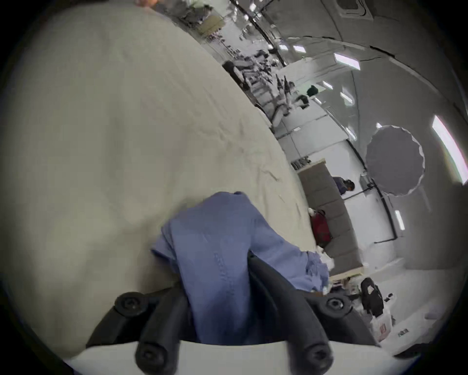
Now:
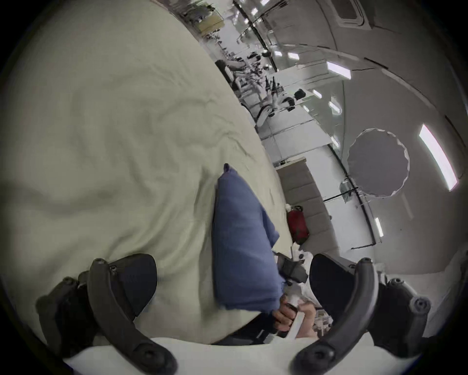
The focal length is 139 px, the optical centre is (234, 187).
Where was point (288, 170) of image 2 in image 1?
[309, 172]
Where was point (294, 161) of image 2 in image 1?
[314, 164]
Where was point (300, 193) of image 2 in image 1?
[321, 197]
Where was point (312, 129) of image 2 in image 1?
[328, 125]
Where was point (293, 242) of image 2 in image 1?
[317, 244]
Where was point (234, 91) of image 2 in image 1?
[245, 91]
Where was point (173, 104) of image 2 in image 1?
[229, 171]
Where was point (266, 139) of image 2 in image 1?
[282, 138]
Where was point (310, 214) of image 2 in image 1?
[332, 217]
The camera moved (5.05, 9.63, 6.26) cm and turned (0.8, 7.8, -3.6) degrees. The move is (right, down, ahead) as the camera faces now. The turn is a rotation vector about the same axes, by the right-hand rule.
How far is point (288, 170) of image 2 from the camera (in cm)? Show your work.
In image 1: (309, 172)
Lens distortion: too large to triangulate
Depth ~ 142.9 cm
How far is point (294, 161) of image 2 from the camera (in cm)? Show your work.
In image 1: (314, 164)
Lens distortion: too large to triangulate
Depth ~ 145.8 cm
